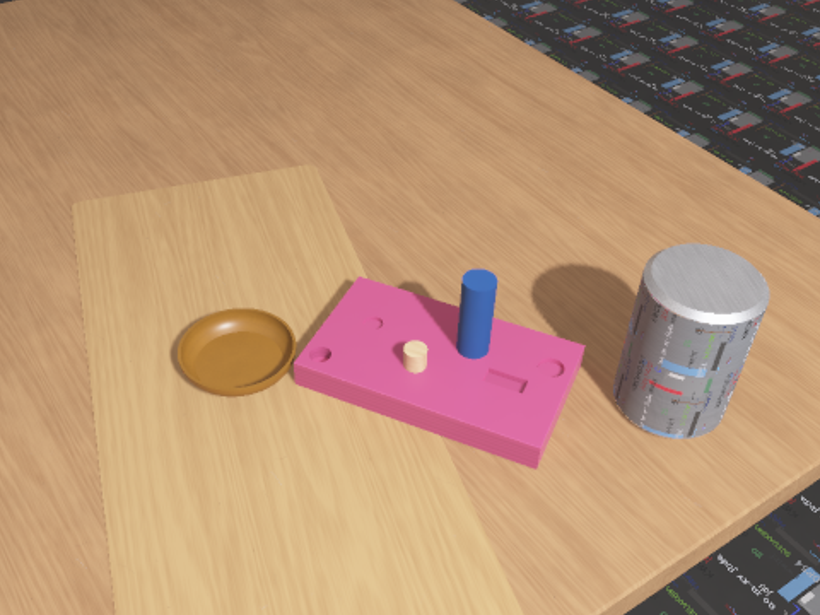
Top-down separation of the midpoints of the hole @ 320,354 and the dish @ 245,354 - 5.9 cm
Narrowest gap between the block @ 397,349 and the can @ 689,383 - 2.5 cm
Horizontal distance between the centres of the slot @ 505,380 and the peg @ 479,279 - 3.7 cm
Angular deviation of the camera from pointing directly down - 48 degrees
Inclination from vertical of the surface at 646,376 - 0 degrees
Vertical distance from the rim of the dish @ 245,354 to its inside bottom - 1.4 cm
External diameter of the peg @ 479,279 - 2.3 cm
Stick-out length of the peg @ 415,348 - 1.5 cm
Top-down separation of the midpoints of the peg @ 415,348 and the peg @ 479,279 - 4.3 cm
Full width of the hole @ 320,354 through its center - 1.5 cm
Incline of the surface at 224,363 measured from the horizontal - 0 degrees
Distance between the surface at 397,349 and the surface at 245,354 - 11.0 cm
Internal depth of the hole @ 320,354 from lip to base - 1.0 cm
